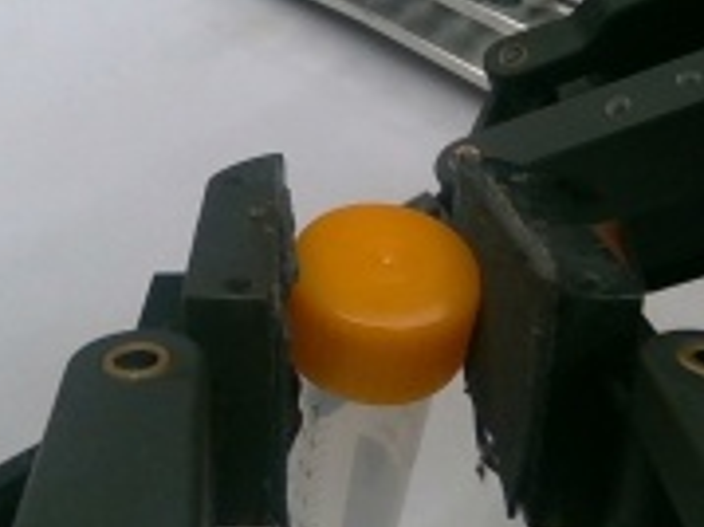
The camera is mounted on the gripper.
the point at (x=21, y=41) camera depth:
34.1 cm
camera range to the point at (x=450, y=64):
36.2 cm
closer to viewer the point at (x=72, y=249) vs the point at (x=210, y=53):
the point at (x=72, y=249)
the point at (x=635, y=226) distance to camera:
15.3 cm
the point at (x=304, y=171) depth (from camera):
32.0 cm
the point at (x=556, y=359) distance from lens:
8.0 cm
